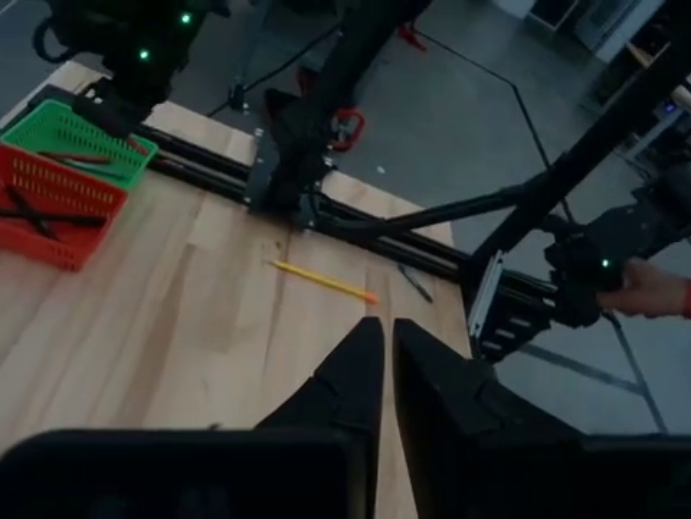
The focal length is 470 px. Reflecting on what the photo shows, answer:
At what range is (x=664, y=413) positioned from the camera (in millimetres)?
2389

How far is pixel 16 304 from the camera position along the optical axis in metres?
0.496

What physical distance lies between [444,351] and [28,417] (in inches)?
19.28

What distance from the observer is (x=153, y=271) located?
597 mm

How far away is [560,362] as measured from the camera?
7.514ft

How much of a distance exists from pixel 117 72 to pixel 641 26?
7.024 metres

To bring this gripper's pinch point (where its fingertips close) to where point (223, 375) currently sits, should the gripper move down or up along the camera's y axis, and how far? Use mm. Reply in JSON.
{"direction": "down", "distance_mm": 117}

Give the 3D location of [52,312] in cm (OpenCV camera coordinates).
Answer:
(-31.9, 5.7, 50.7)

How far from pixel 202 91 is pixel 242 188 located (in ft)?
6.077

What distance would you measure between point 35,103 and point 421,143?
266.6 centimetres

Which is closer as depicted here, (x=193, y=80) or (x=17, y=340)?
(x=17, y=340)

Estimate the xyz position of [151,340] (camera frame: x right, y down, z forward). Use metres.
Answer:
(-0.223, 0.094, 0.537)

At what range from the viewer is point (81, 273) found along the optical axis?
552 millimetres

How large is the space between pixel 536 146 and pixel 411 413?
4.410 meters

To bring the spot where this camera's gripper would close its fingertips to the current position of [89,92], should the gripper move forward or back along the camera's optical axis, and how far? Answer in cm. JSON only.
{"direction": "forward", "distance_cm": 35.1}

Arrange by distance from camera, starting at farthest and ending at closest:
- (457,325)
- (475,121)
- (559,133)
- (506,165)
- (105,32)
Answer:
(559,133), (475,121), (506,165), (457,325), (105,32)

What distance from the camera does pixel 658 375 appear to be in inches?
102.47

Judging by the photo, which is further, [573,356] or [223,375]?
[573,356]

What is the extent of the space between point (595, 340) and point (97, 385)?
265.5 centimetres

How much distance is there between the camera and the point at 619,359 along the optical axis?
8.319ft

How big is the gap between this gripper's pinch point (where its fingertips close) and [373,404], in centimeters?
4.2

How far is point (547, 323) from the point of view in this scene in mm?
916

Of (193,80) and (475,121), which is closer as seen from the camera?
(193,80)

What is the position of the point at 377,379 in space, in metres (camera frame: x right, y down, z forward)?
(0.005, 0.020, 0.076)

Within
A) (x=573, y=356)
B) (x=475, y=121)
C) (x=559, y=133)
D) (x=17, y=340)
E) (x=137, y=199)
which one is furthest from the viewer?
(x=559, y=133)

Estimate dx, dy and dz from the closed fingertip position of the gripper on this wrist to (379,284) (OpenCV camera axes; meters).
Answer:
(0.044, 0.022, 0.660)

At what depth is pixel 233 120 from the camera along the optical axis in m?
2.279
